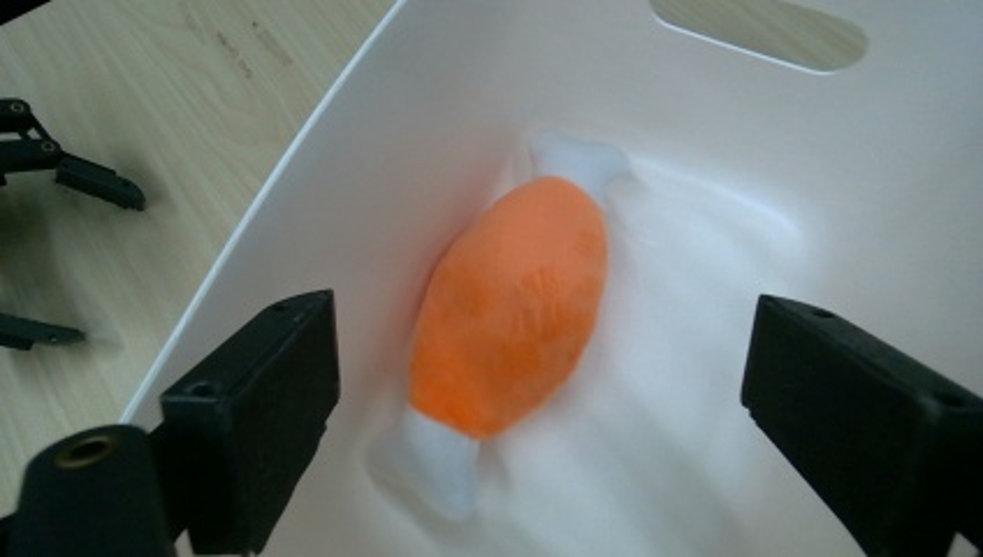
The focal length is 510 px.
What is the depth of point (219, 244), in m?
0.291
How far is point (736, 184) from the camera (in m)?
0.277
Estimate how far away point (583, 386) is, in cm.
24.9
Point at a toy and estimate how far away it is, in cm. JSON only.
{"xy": [506, 319], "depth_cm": 20.2}
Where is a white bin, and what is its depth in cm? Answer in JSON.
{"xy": [803, 198], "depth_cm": 26.0}
